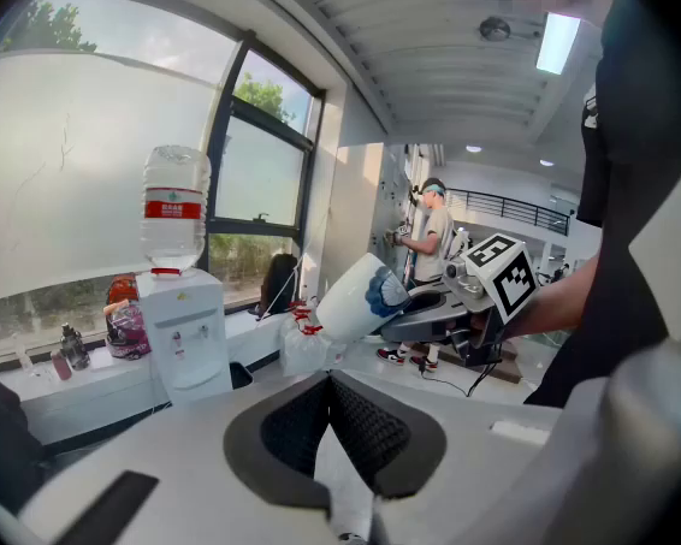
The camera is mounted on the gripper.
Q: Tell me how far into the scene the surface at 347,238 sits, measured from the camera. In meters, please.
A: Looks like 1.52 m.
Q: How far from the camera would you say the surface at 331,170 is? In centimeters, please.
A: 152 cm.
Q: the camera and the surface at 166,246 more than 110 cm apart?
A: No.
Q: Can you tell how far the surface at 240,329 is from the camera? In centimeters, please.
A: 112 cm.
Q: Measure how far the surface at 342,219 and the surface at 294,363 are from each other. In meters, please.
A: It comes to 1.18 m.
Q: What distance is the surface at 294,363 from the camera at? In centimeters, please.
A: I'd say 109 cm.
